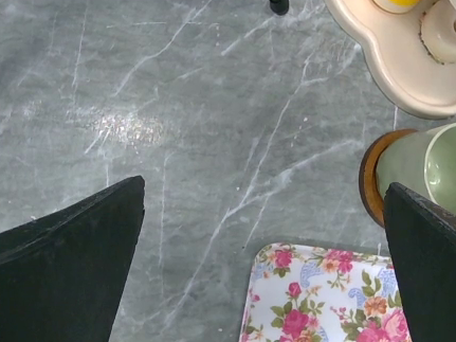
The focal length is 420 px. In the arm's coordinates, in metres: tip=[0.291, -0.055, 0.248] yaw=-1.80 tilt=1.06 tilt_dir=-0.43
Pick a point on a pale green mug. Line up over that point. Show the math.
Pale green mug: at (439, 162)
Where the gripper would land: (186, 195)
Error right in the picture ~ 0.236 m
Error up in the picture ~ 0.035 m
Picture right, in the arm's axes = (cos(yaw), sin(yaw)) = (cos(-1.80), sin(-1.80)) = (-0.227, -0.974)
Picture up, in the arm's axes = (-sin(yaw), cos(yaw)) = (0.974, -0.227)
Move = error right * picture right + error up * picture up = 0.236 * (-0.227, -0.974) + 0.035 * (0.974, -0.227) = (-0.019, -0.238) m
Goal = tip + move = (0.291, -0.055) + (-0.019, -0.238) = (0.272, -0.293) m
Length of the move = sqrt((-0.019)**2 + (-0.238)**2) = 0.239 m
Lined up already (within 0.02 m)? 0.239 >= 0.02, so no
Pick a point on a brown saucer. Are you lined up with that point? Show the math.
Brown saucer: at (370, 197)
Where the gripper would land: (186, 195)
Error right in the picture ~ 0.180 m
Error up in the picture ~ 0.001 m
Picture right, in the arm's axes = (cos(yaw), sin(yaw)) = (cos(-1.80), sin(-1.80)) = (-0.227, -0.974)
Picture up, in the arm's axes = (-sin(yaw), cos(yaw)) = (0.974, -0.227)
Move = error right * picture right + error up * picture up = 0.180 * (-0.227, -0.974) + 0.001 * (0.974, -0.227) = (-0.040, -0.176) m
Goal = tip + move = (0.291, -0.055) + (-0.040, -0.176) = (0.251, -0.231) m
Length of the move = sqrt((-0.040)**2 + (-0.176)**2) = 0.180 m
Lined up (within 0.02 m)? 0.180 >= 0.02, so no
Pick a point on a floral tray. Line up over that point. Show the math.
Floral tray: at (326, 326)
Where the gripper would land: (186, 195)
Error right in the picture ~ 0.136 m
Error up in the picture ~ -0.122 m
Picture right, in the arm's axes = (cos(yaw), sin(yaw)) = (cos(-1.80), sin(-1.80)) = (-0.227, -0.974)
Picture up, in the arm's axes = (-sin(yaw), cos(yaw)) = (0.974, -0.227)
Move = error right * picture right + error up * picture up = 0.136 * (-0.227, -0.974) + (-0.122) * (0.974, -0.227) = (-0.150, -0.105) m
Goal = tip + move = (0.291, -0.055) + (-0.150, -0.105) = (0.141, -0.160) m
Length of the move = sqrt((-0.150)**2 + (-0.105)**2) = 0.183 m
Lined up already (within 0.02 m)? 0.183 >= 0.02, so no
